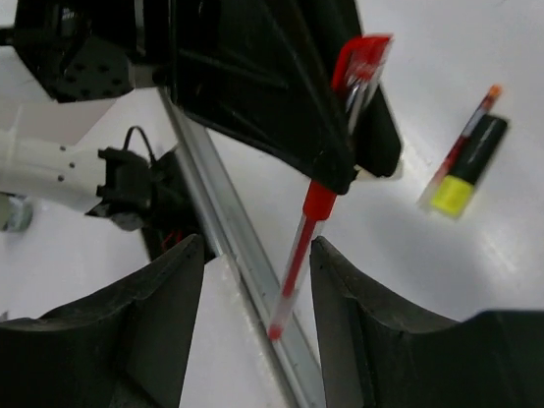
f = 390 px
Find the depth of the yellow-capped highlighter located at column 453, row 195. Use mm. Maybe 366 mm.
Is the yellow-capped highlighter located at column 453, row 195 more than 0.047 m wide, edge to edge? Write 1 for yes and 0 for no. 0
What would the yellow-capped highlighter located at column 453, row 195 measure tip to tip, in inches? Looks like 4 in.
